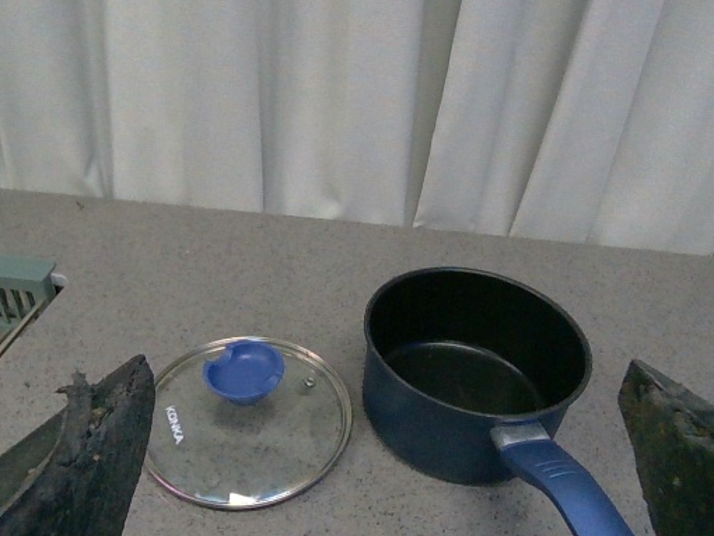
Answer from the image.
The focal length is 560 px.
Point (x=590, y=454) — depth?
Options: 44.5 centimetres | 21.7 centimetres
44.5 centimetres
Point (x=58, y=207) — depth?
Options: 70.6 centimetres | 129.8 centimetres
70.6 centimetres
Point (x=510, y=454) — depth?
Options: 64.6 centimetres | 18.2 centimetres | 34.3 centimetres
34.3 centimetres
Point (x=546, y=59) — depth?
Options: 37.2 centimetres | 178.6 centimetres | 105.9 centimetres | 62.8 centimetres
62.8 centimetres
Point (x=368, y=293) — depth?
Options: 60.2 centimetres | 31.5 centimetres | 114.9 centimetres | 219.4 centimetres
60.2 centimetres
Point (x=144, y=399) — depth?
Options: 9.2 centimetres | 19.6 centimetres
9.2 centimetres
